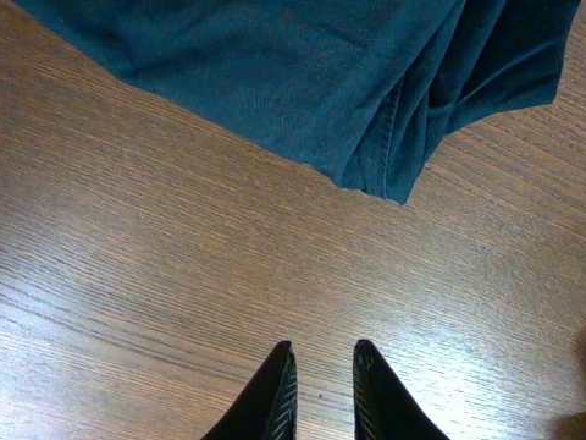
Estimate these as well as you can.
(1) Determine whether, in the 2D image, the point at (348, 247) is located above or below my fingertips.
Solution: above
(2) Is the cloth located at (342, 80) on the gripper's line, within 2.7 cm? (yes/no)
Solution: no
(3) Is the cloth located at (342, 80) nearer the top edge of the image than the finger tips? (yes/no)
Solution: yes
